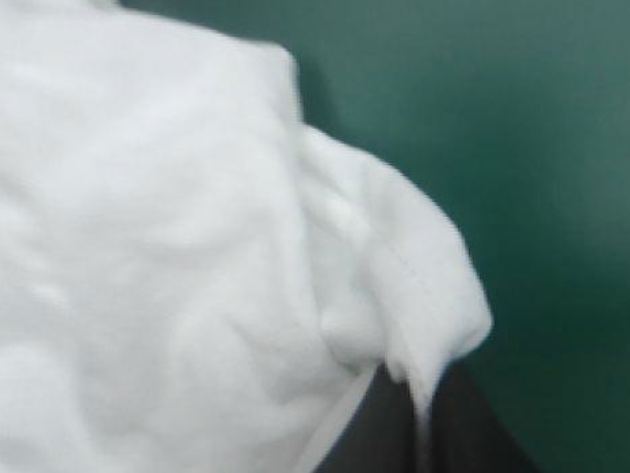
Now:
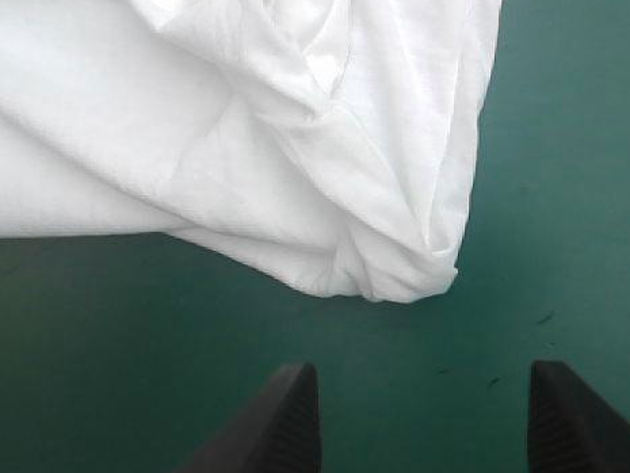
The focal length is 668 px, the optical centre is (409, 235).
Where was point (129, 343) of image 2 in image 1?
out of view
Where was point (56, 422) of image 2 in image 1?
out of view
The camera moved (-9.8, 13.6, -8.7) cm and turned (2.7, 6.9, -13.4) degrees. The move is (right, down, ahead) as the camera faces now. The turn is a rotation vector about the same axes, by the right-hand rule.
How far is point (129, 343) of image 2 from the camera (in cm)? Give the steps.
In image 1: out of view, so can't triangulate
Estimated depth: about 26.4 cm
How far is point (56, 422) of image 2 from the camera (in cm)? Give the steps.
In image 1: out of view, so can't triangulate
Estimated depth: about 26.7 cm
